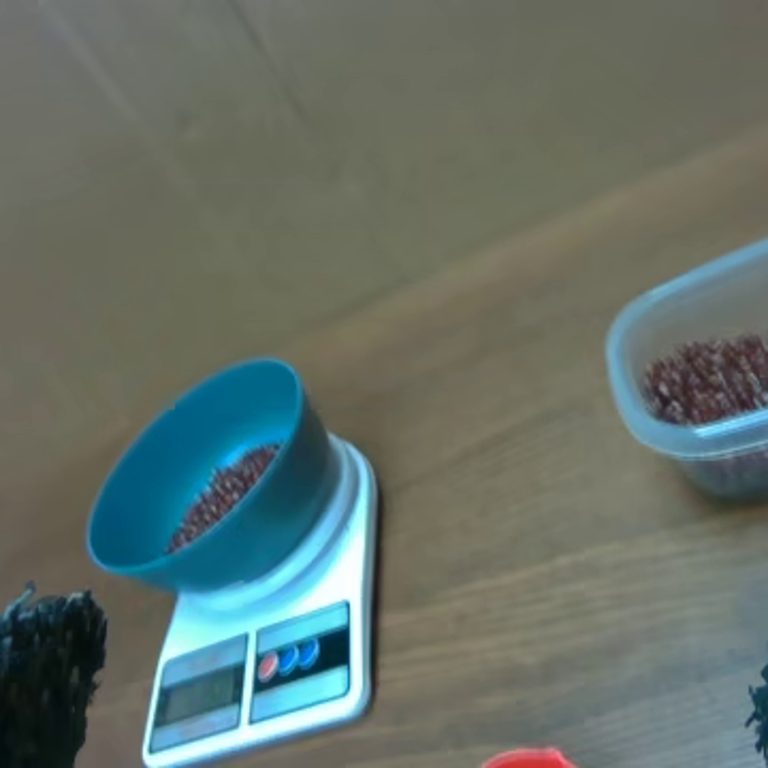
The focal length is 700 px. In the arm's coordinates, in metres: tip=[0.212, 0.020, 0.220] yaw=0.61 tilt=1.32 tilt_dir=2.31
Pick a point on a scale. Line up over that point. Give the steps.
Scale: at (265, 660)
Going straight down, the gripper lands: below the image
Error right in the image ≈ -0.230 m
Error up in the image ≈ 0.152 m
Image right, in the arm's axes = (cos(yaw), sin(yaw)) = (cos(0.61), sin(0.61)) = (0.820, 0.573)
Image up, in the arm's axes = (-sin(yaw), cos(yaw)) = (-0.573, 0.820)
Move = error right × image right + error up × image up = -0.230 × (0.820, 0.573) + 0.152 × (-0.573, 0.820) = (-0.276, -0.007) m
Target = tip + move = (0.212, 0.020) + (-0.276, -0.007) = (-0.064, 0.013) m
Distance to move = √((-0.276)² + (-0.007)²) = 0.276 m
Already lined up (within 0.02 m)? 0.276 ≥ 0.02, so no
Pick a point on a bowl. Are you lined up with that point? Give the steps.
Bowl: at (246, 408)
Going straight down, the gripper lands: below the image
Error right in the image ≈ -0.250 m
Error up in the image ≈ 0.328 m
Image right, in the arm's axes = (cos(yaw), sin(yaw)) = (cos(0.61), sin(0.61)) = (0.820, 0.573)
Image up, in the arm's axes = (-sin(yaw), cos(yaw)) = (-0.573, 0.820)
Move = error right × image right + error up × image up = -0.250 × (0.820, 0.573) + 0.328 × (-0.573, 0.820) = (-0.393, 0.126) m
Target = tip + move = (0.212, 0.020) + (-0.393, 0.126) = (-0.181, 0.146) m
Distance to move = √((-0.393)² + 0.126²) = 0.413 m
Lined up (within 0.02 m)? 0.413 ≥ 0.02, so no
